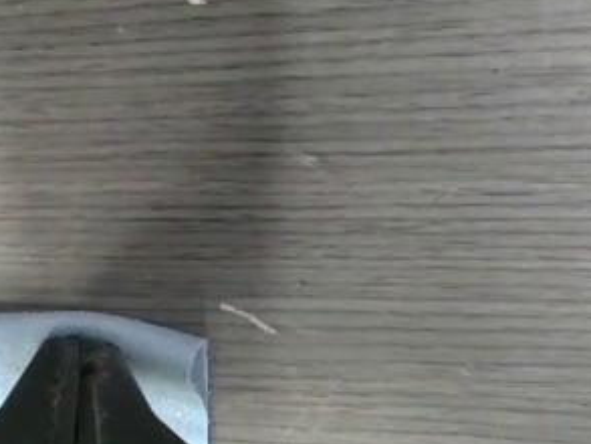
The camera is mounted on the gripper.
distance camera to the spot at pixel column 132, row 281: 14cm.
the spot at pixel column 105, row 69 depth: 12cm.
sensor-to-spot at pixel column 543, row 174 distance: 13cm.
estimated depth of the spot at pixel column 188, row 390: 14cm.
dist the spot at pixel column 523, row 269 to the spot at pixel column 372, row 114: 3cm.
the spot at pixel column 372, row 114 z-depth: 12cm.
